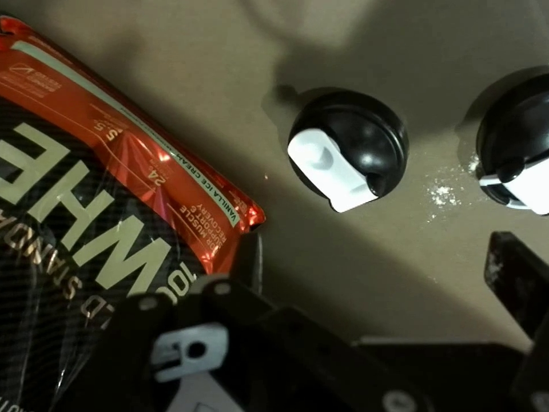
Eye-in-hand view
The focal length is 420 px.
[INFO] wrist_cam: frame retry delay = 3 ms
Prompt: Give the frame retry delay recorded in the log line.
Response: 3 ms

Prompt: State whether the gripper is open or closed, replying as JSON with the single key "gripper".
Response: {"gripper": "open"}

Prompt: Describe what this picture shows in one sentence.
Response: A robot gripper is above a plain surface holding a red and black bag of vanilla ice cream flavoured whey, two round black lids with white flaps, and a little spilled white powder.

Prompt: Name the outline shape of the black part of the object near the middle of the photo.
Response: Roughly round

Prompt: Judging from the image, how far is the spot at x=369, y=123 from the spot at x=544, y=112, in centimetres? Use a full sentence.
Response: The direct distance between the spot at x=369, y=123 and the spot at x=544, y=112 works out to 10.9 cm.

